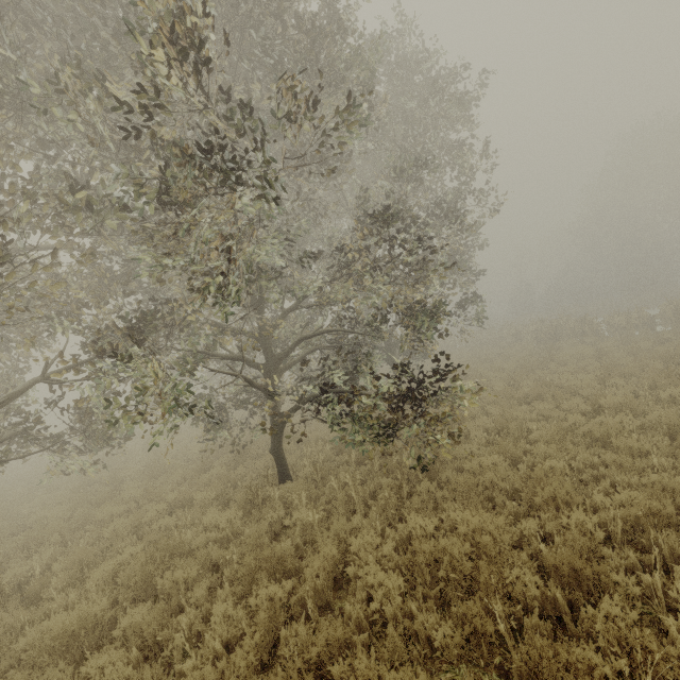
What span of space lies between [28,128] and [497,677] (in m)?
11.4

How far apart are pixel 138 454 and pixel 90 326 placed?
1151 centimetres

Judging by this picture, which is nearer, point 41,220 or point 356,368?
point 41,220

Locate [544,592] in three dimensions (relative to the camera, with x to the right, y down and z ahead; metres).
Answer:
(2.41, 2.97, 4.00)

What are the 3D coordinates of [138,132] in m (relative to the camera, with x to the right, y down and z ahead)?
(-2.25, -2.32, 3.80)

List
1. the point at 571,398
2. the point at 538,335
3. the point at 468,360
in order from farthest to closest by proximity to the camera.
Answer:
the point at 538,335
the point at 468,360
the point at 571,398

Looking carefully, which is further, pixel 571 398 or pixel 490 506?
pixel 571 398

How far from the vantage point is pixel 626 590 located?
3.82 metres

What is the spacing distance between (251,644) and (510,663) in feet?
9.60

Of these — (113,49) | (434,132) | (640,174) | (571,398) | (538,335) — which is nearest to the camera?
(113,49)

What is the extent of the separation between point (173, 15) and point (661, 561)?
867 cm

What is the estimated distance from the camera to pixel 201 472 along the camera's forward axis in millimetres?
11617

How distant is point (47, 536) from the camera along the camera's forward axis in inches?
329

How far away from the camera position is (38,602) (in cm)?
625

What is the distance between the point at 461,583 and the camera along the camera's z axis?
168 inches

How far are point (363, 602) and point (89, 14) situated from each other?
9500 mm

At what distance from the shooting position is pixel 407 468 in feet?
24.6

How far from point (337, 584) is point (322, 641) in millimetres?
1624

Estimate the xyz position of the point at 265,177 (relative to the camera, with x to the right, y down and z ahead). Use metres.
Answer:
(-0.88, -1.91, 4.00)

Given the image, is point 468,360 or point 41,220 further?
point 468,360
